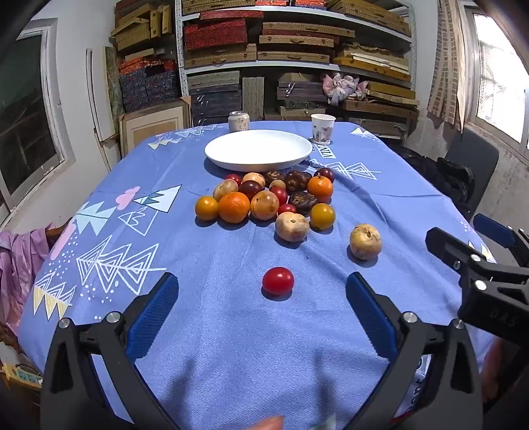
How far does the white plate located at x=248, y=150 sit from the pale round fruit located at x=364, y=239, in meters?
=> About 0.388 m, straight-line.
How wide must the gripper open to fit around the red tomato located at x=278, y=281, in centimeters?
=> About 3.3 cm.
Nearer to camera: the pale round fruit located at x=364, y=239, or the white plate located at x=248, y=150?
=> Going with the pale round fruit.
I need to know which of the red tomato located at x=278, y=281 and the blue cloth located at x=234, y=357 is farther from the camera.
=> The red tomato lies farther out.
